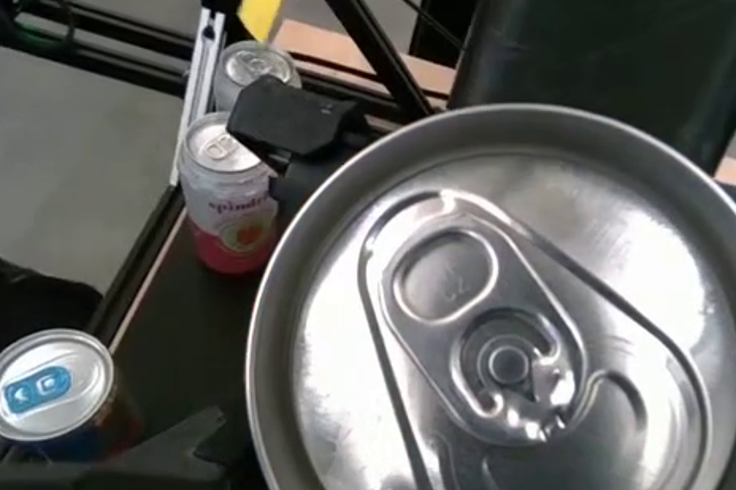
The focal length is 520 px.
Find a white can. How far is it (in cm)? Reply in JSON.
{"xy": [222, 172], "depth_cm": 32.7}
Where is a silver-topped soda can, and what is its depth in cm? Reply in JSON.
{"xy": [56, 406], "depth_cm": 22.4}
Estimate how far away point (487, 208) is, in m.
0.07
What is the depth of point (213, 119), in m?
0.34
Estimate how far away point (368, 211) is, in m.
0.08
